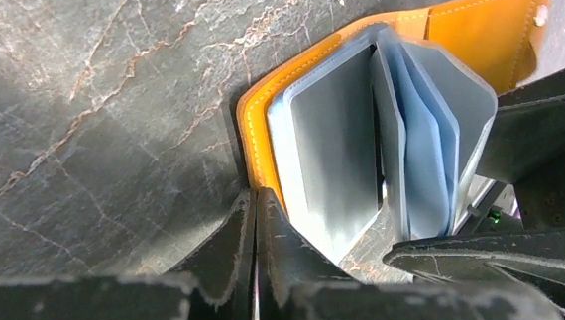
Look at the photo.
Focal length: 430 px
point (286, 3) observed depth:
0.137 m
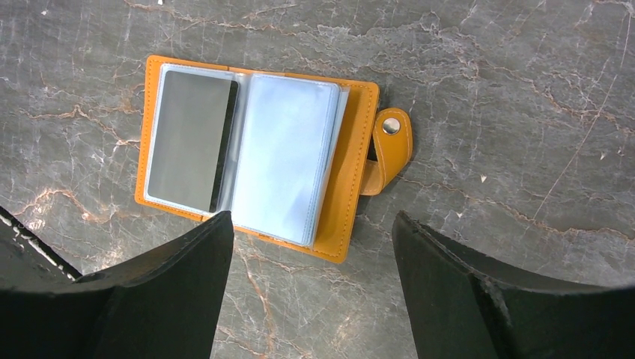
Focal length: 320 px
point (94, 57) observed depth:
0.240 m
